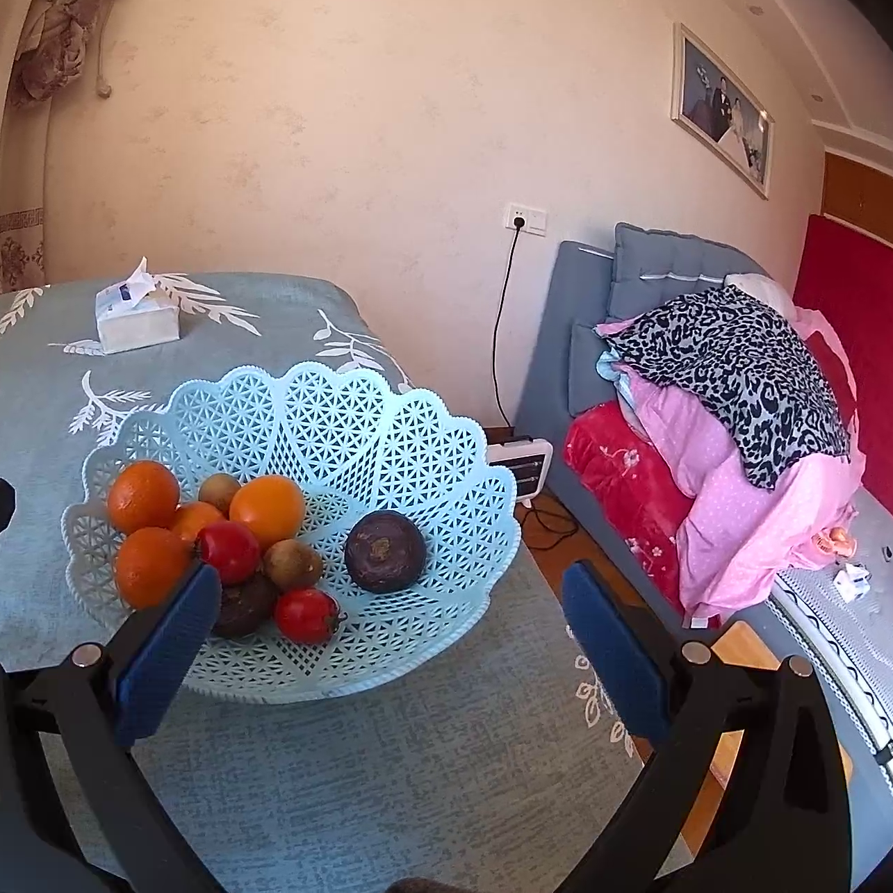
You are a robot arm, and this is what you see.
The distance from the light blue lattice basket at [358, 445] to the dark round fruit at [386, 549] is 9.0 cm.
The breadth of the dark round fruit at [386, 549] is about 3.8 cm.
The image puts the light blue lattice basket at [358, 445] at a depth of 27.0 cm.
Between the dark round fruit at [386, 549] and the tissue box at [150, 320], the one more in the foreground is the dark round fruit.
